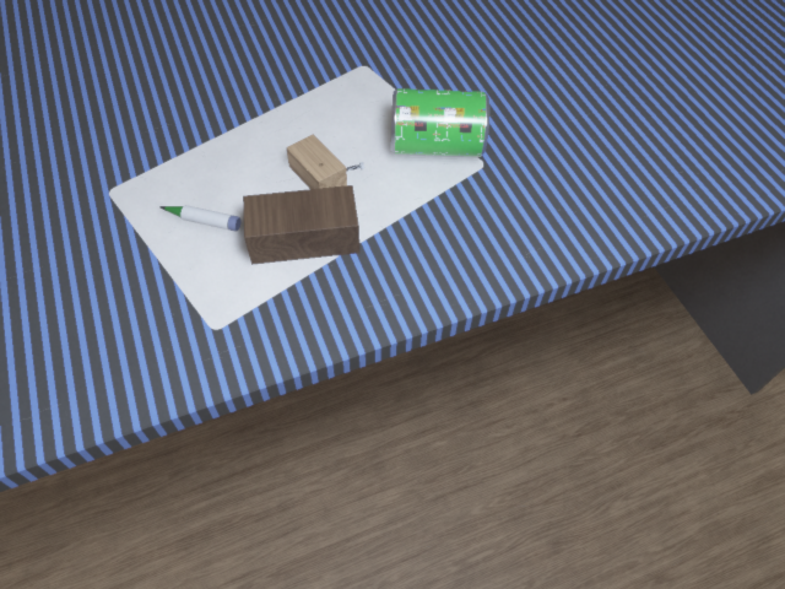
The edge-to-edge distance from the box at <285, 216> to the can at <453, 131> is 8.6 cm.
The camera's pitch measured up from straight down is 34°.
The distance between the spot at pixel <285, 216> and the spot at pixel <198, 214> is 11.0 cm.
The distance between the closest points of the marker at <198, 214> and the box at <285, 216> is 0.9 cm.
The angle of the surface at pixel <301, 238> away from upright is 0°.
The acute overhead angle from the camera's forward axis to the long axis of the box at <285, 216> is 80°.
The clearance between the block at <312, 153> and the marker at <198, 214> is 8.9 cm.
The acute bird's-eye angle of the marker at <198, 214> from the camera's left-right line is 15°.
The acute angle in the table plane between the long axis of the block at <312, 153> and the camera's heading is 39°.
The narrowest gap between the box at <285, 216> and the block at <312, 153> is 2.4 cm.
